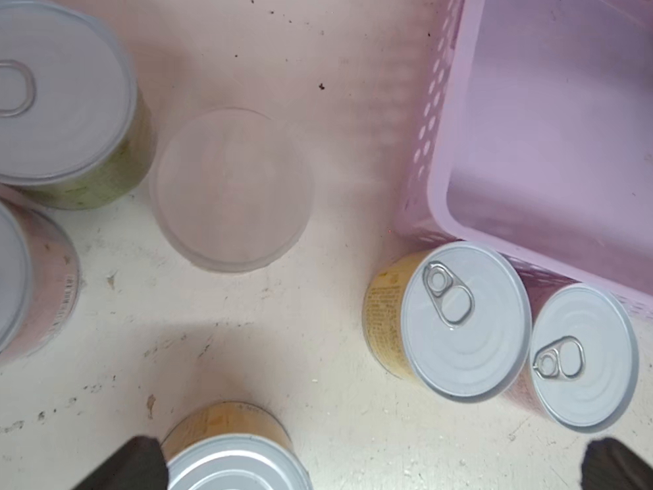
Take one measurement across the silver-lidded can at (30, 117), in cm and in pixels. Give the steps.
True span ≈ 7.2 cm
Edges: (1, 182), (78, 13)
Span in pixels = √((78 − 1)² + (182 − 13)²) = 186 px
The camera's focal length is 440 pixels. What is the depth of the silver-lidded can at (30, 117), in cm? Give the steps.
Depth = focal length × true span / span in pixels = 440 × 7.2 / 186 = 17.0 cm
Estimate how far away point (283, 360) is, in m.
0.248
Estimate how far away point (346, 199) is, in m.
0.274
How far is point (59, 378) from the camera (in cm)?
21.4
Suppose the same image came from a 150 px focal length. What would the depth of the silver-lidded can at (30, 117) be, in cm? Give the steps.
Depth = focal length × true span / span in pixels = 150 × 7.2 / 186 = 5.8 cm
